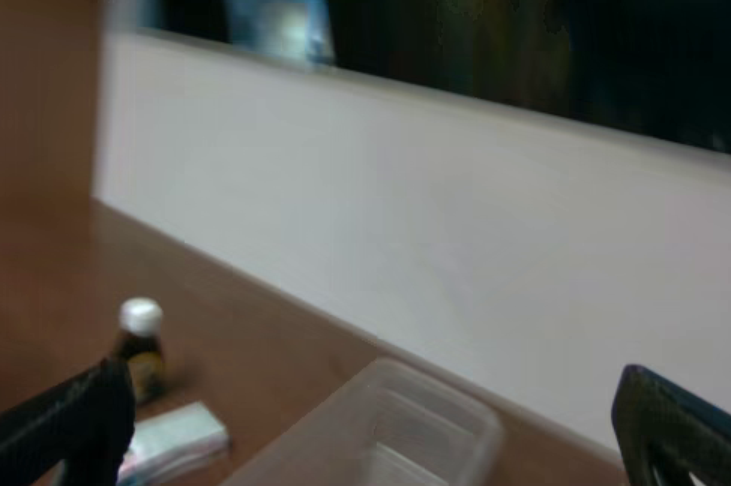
If a grasp were aimed at the exact centre of this view, on which side of the gripper would the white cap at x=141, y=315 be, left or right?
(A) left
(B) right
(A)
Moving sideways at a steady speed, the white-and-green box at x=174, y=443 would exit the picture quickest by heading which way, right or left?
(A) right
(B) left
(B)
